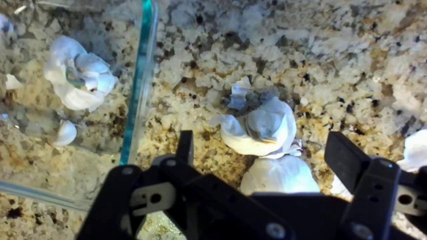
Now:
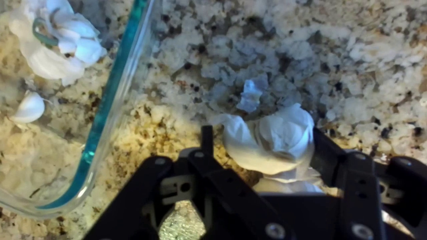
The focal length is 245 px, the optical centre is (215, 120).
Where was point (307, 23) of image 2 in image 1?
[273, 31]
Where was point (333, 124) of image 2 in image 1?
[307, 108]
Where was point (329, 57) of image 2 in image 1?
[295, 55]
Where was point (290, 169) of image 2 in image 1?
[276, 149]
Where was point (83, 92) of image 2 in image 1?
[104, 114]
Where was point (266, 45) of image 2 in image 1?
[243, 54]
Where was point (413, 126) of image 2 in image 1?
[370, 100]
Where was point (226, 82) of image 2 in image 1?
[217, 87]
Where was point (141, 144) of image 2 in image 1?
[157, 147]
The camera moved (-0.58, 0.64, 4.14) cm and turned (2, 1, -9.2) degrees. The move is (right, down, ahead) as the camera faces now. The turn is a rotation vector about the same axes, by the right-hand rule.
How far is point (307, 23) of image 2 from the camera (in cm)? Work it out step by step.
In image 1: (273, 31)
Lens distortion: small
Corrected for the turn = (273, 31) rotated by (-2, -1, 9.2) degrees = (280, 51)
Shift in y = 51 - 23 = 28 px
Pixels from centre = 51 - 120 = -69 px
Depth = (focal length * move down - pixels from centre * move ahead) / shift = (245 * 0.64 - (-69) * 4.14) / 28 = (156.8 - (-285.66)) / 28 = 442.46 / 28 = 15.8 cm
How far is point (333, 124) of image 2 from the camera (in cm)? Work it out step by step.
In image 1: (307, 108)
Lens distortion: small
Corrected for the turn = (307, 108) rotated by (-2, -1, 9.2) degrees = (302, 131)
Shift in x = 302 - 333 = -31 px
Pixels from centre = 302 - 215 = 87 px
Depth = (focal length * move right - pixels from centre * move ahead) / shift = (245 * (-0.58) - 87 * 4.14) / (-31) = (-142.1 - 360.18) / (-31) = -502.28 / (-31) = 16.2 cm
